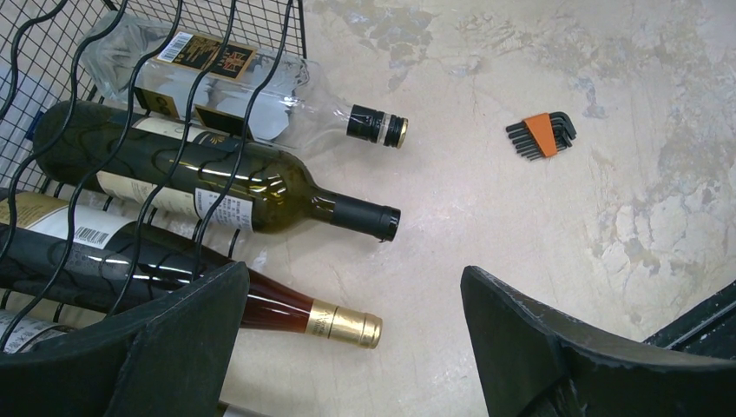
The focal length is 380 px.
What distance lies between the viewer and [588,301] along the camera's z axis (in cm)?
39.8

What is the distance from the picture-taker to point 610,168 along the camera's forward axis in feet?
1.43

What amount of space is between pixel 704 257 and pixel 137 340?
55.8 cm

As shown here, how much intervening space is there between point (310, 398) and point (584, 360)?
12.84 inches

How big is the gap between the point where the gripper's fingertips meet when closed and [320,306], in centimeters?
17.7

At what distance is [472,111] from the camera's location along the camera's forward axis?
1.399ft

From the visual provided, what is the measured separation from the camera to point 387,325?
36.4 cm

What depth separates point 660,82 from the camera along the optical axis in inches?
18.65

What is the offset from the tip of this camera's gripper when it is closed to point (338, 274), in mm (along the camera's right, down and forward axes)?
(-27, 39, 219)

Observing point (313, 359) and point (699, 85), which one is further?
point (699, 85)

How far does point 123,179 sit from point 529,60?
0.45 metres

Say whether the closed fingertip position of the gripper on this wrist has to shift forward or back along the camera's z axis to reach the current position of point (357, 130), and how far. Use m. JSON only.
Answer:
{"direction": "forward", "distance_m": 0.186}

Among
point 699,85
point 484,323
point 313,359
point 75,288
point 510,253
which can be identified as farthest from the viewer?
point 699,85

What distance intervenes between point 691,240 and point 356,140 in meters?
0.41

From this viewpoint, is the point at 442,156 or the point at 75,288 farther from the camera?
the point at 442,156

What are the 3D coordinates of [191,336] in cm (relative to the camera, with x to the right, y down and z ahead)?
(-4.9, 3.4, 10.1)

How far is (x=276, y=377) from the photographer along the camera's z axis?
1.114 ft

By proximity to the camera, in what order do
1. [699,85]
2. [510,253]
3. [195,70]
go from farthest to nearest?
[699,85] > [510,253] > [195,70]

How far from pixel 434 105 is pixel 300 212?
208mm

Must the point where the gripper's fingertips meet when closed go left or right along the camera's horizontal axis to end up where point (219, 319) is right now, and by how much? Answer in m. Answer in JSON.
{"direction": "left", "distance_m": 0.042}

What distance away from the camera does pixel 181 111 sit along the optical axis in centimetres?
33.3

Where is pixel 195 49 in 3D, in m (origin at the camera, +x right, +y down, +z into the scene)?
(-0.149, -0.135, 0.313)

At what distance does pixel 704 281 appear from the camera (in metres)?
0.42

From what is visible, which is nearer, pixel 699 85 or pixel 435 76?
pixel 435 76

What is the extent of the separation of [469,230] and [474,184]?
5.1 centimetres

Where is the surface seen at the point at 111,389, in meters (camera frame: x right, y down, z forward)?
(-0.050, 0.034, 0.070)

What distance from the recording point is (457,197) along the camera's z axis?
0.40 m
